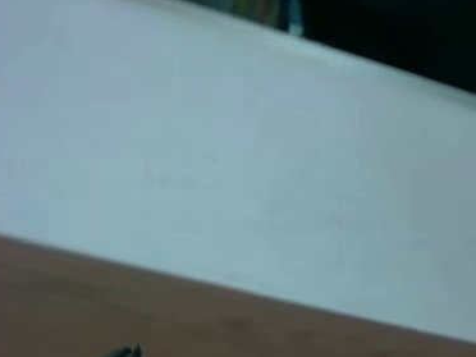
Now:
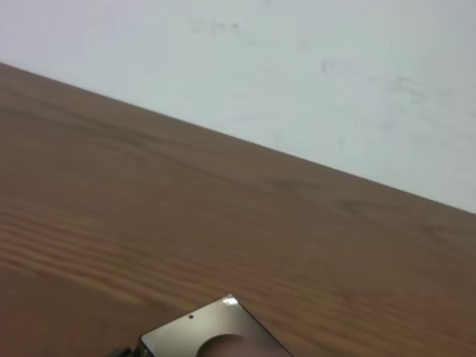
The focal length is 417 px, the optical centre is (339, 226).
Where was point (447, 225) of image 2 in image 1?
[396, 347]
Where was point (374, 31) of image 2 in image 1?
[311, 178]
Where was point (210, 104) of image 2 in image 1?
[162, 249]
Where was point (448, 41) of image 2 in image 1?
[376, 182]
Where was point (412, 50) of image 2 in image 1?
[346, 191]
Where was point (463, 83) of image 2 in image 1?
[395, 216]
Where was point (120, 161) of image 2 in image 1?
[69, 318]
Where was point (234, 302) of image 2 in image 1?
out of view
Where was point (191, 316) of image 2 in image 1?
out of view
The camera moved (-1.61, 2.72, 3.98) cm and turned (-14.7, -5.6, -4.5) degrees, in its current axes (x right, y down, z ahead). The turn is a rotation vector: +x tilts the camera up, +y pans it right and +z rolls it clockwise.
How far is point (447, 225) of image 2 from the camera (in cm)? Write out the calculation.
In image 1: (396, 347)
Lens distortion: small
Without the rotation = (396, 347) rotated by (14.7, 5.6, 4.5) degrees = (430, 243)
Disparity in y = 243 − 225 = 18 px
Pixels from centre = 243 − 226 = 17 px
Depth = (focal length × move down − pixels from centre × move ahead) ÷ disparity = (417 × 2.72 − 17 × 3.98) ÷ 18 = (1134.24 − 67.66) ÷ 18 = 1066.58 ÷ 18 = 59.3 cm
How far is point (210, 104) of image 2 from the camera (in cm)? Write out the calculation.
In image 1: (162, 249)
Lens distortion: small
Without the rotation = (162, 249) rotated by (14.7, 5.6, 4.5) degrees = (208, 130)
Disparity in y = 130 − 104 = 26 px
Pixels from centre = 130 − 226 = -96 px
Depth = (focal length × move down − pixels from centre × move ahead) ÷ disparity = (417 × 2.72 − (-96) × 3.98) ÷ 26 = (1134.24 − (-382.08)) ÷ 26 = 1516.32 ÷ 26 = 58.3 cm
